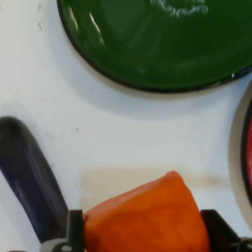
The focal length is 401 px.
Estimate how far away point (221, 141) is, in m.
0.35
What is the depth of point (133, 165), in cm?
37.7
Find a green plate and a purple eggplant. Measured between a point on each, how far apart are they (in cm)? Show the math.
Green plate: pixel (168, 47), depth ≈ 37.0 cm
Purple eggplant: pixel (25, 176), depth ≈ 37.1 cm
Offset in the image plane ≈ 17.7 cm
Depth offset = 37.1 − 37.0 = 0.1 cm
Total distance = √(offset in the image plane² + depth offset²) = √(17.7² + 0.1²) = 17.7 cm
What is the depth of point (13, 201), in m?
0.41
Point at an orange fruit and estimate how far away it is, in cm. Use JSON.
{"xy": [148, 236], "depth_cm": 16.4}
